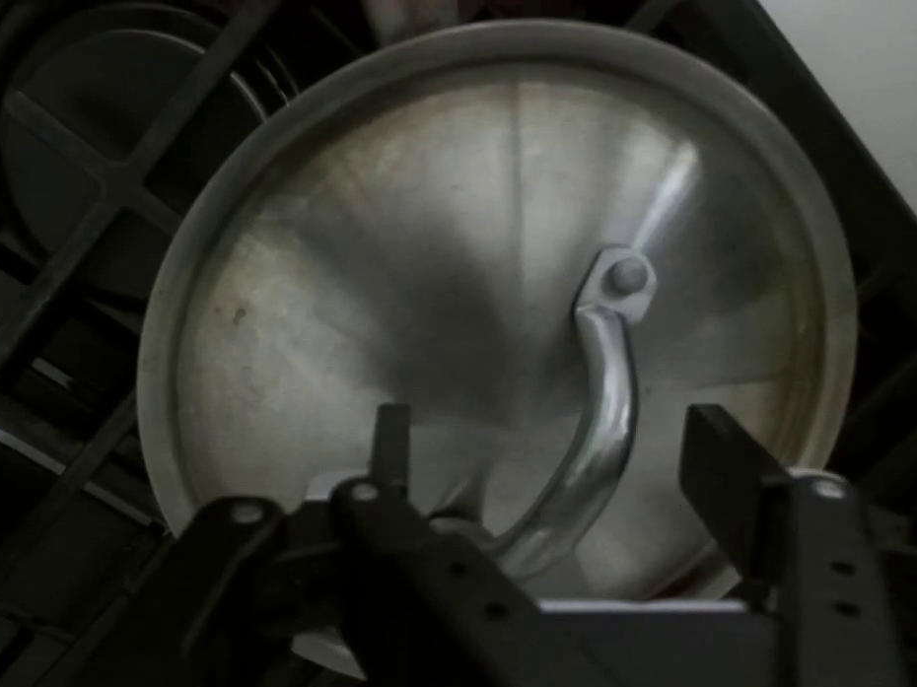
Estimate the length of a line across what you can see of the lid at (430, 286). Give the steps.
Physical size ≈ 18.5 cm
Opposite edges: (173, 241), (854, 361)
Apparent size = √((854 - 173)² + (361 - 241)²) = 691 px
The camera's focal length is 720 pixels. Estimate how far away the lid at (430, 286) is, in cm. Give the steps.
Distance = focal length · physical size / apparent size = 720 · 18.5 / 691 = 19.3 cm
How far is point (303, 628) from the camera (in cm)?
11.8
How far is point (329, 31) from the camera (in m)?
0.283
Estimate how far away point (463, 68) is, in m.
0.172
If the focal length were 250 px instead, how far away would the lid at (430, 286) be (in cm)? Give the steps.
Distance = focal length · physical size / apparent size = 250 · 18.5 / 691 = 6.7 cm
